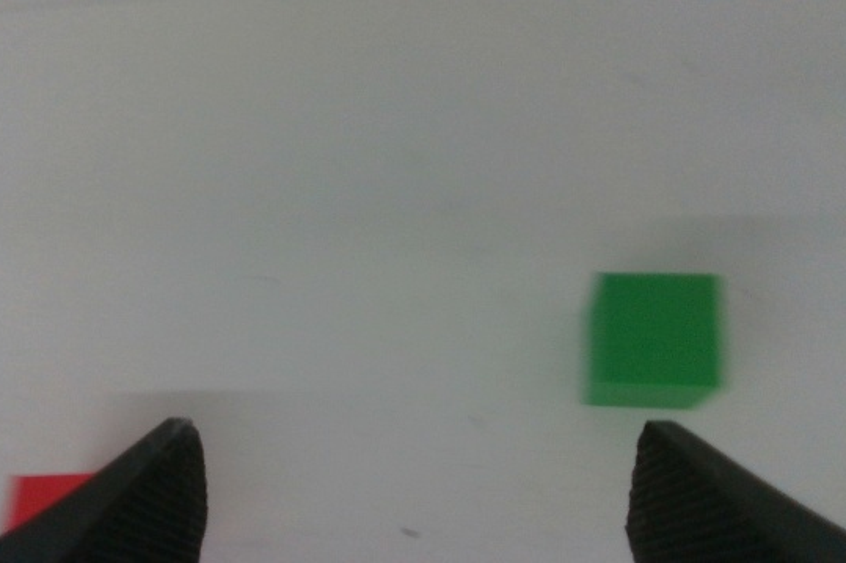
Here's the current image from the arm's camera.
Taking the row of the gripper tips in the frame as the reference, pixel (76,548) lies below it.
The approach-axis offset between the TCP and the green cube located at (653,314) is 7.1 inches.
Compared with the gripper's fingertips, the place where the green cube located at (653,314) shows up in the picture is higher.
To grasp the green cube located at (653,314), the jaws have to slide right.
